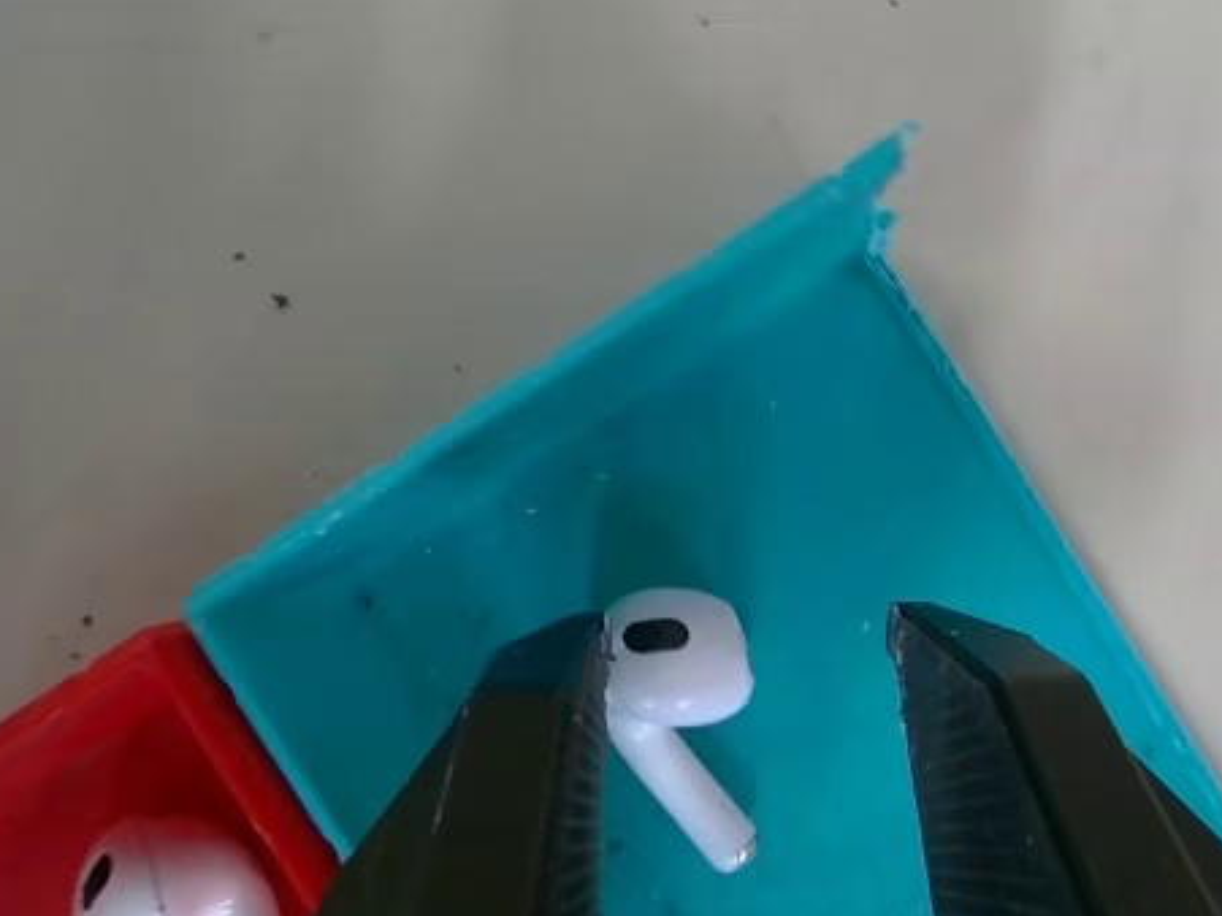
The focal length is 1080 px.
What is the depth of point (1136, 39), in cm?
13.3
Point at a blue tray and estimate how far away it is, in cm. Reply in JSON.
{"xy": [762, 437], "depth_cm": 12.5}
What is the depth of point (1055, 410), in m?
0.133
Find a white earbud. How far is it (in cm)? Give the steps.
Location: (678, 649)
Opposite edges: (676, 588), (684, 829)
Size in pixels = sqrt((684 - 676)^2 + (829 - 588)^2) = 241 px
True size: about 2.6 cm
Distance = focal length * true size / size in pixels = 1080 * 2.6 / 241 = 11.7 cm
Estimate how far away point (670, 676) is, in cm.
11.1
